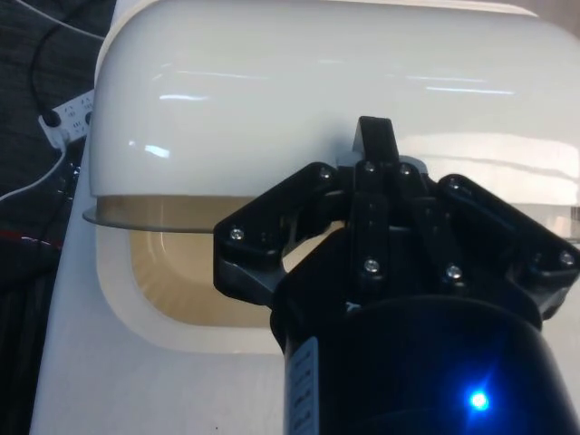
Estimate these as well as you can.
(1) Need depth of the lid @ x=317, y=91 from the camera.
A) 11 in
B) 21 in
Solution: A
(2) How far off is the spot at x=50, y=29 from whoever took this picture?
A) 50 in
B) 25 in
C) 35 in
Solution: A
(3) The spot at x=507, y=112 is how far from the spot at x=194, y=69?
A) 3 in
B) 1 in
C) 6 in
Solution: C
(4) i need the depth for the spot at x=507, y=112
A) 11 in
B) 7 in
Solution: A
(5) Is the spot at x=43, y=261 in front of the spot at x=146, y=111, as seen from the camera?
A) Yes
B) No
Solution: B
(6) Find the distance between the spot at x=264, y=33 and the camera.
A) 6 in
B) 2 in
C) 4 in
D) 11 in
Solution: D
